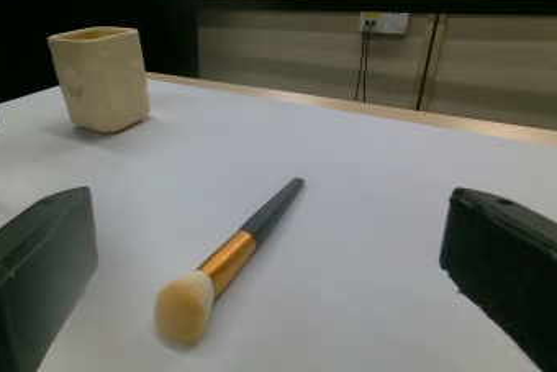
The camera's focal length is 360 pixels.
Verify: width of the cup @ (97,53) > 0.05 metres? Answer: Yes.
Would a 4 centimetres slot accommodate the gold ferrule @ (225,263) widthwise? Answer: Yes.
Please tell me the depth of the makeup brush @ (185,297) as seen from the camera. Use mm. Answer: 179 millimetres.
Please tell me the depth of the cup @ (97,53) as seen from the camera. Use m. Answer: 0.374 metres.
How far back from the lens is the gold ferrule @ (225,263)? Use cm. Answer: 20.9 centimetres.
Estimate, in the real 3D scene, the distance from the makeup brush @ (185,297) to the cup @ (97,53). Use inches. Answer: 11.7 inches.
